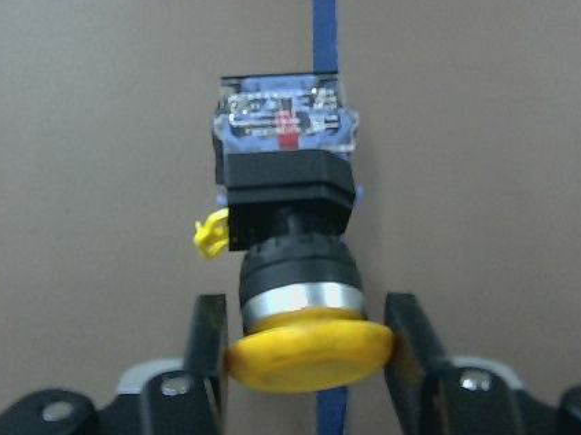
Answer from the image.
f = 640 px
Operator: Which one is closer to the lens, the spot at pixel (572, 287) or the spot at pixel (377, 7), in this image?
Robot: The spot at pixel (572, 287)
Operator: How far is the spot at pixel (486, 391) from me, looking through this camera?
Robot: Around 11.3 cm
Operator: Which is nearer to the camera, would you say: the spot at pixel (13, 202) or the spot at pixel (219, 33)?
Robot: The spot at pixel (13, 202)
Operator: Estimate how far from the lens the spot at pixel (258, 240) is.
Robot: Around 14.8 cm
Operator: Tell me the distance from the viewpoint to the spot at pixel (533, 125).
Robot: Around 21.2 cm
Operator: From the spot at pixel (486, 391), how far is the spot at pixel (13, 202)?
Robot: Around 14.0 cm
